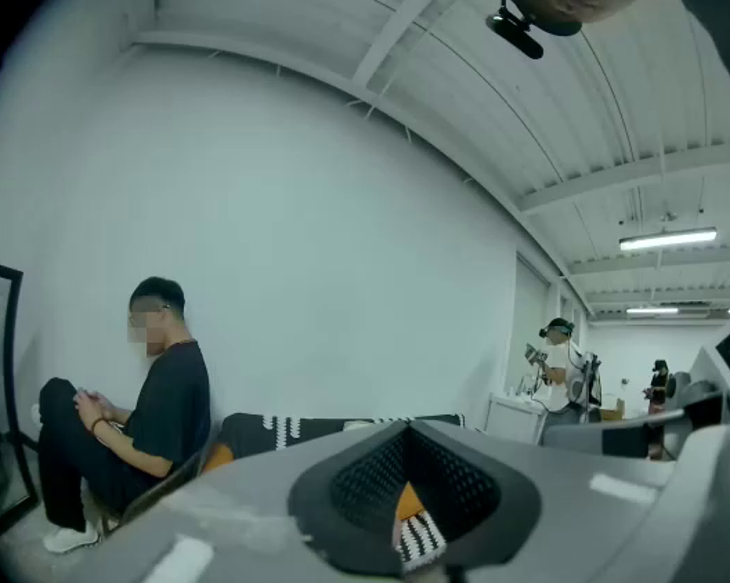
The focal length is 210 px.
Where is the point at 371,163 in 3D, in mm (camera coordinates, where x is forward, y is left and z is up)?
(1286, -18, 831)

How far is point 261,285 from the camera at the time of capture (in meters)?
0.963

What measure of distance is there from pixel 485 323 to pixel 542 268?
66.25 inches

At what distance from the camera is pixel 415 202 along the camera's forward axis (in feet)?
4.543

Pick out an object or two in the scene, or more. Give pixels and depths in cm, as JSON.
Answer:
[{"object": "striped sofa", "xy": [284, 430], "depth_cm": 83.8}]

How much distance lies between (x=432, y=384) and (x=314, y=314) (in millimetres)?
864

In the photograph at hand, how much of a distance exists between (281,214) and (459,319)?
1.302 m

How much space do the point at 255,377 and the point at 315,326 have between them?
371 mm

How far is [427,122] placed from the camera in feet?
4.283

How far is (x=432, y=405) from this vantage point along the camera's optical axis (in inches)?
47.71

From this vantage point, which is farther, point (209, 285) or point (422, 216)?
point (422, 216)

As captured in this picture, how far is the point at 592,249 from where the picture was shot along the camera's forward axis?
1.840m

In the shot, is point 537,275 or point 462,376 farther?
point 537,275

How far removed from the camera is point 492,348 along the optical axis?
1525 millimetres

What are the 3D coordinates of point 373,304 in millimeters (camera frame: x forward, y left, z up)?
(1164, -49, -73)

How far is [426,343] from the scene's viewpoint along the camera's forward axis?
49.71 inches

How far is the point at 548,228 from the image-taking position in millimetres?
1951

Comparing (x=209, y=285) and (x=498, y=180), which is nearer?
(x=209, y=285)
